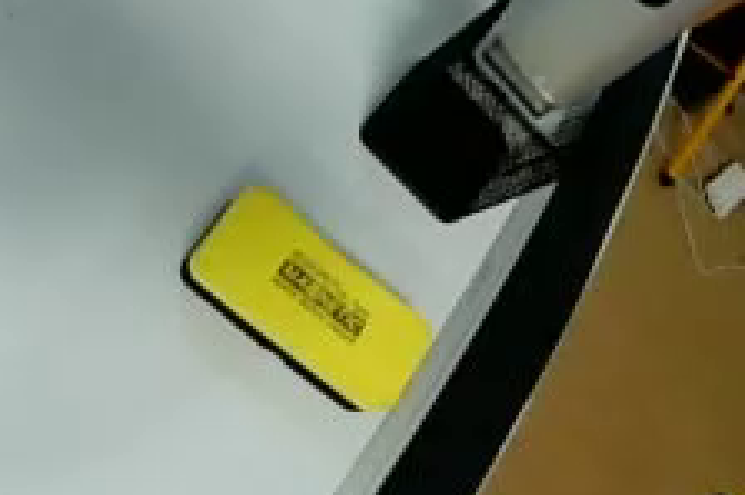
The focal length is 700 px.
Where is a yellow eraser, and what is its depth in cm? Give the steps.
Pixel: (261, 267)
Opposite edges: (213, 223), (409, 383)
Span in the image = sqrt((409 - 213)^2 + (383 - 223)^2) = 253 px
Physical span ≈ 11.2 cm
Distance from the camera = focal length * physical span / span in the image = 700 * 11.2 / 253 = 31.0 cm
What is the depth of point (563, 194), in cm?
41.2
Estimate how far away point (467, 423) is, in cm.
34.1
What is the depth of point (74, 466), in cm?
25.9
